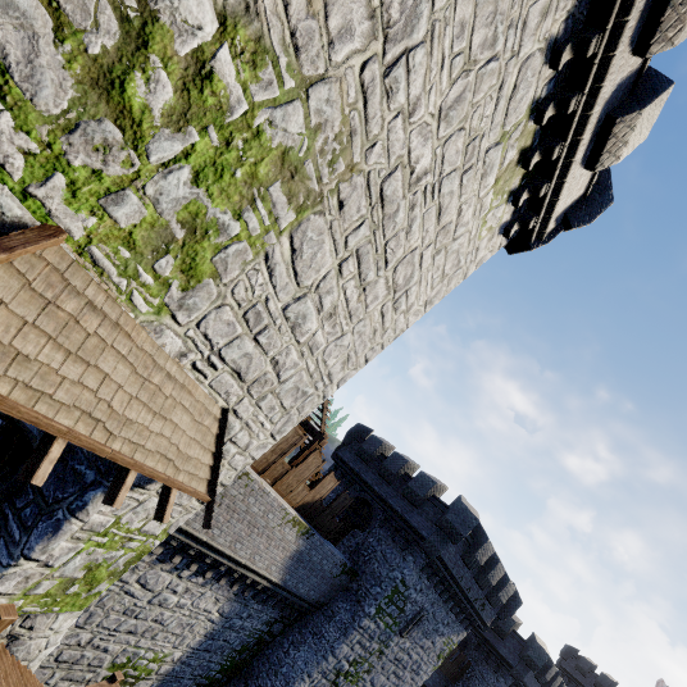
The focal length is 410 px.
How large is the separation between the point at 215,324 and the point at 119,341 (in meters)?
1.43

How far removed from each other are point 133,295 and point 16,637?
295 inches

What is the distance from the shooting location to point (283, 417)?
8940 millimetres

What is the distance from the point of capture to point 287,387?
8282 millimetres

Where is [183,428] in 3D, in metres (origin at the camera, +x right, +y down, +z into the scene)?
(-2.45, 1.31, 6.11)

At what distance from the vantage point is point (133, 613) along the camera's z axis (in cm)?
1313

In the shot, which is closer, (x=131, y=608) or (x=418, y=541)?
(x=131, y=608)

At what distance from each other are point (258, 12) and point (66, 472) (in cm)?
665

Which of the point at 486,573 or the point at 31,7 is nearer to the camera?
the point at 31,7

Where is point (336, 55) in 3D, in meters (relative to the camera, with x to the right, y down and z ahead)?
(-0.09, -3.15, 4.69)

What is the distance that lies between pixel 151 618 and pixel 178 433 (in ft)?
40.1

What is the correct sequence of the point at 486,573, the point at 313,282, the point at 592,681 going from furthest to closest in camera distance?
the point at 592,681 > the point at 486,573 > the point at 313,282

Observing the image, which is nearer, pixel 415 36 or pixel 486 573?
pixel 415 36

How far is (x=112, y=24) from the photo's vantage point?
321 centimetres

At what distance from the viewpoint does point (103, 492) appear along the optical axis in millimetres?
6109

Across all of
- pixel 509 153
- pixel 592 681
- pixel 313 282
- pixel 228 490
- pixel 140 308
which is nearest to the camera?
pixel 140 308

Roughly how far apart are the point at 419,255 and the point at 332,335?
2.49 metres

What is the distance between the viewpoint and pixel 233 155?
453 cm

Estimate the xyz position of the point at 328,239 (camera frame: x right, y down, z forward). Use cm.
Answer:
(-24, -159, 642)

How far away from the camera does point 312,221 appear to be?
234 inches

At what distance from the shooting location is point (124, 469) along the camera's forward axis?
520 centimetres

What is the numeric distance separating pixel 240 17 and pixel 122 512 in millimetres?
7335

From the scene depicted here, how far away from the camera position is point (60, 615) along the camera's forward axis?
773 cm
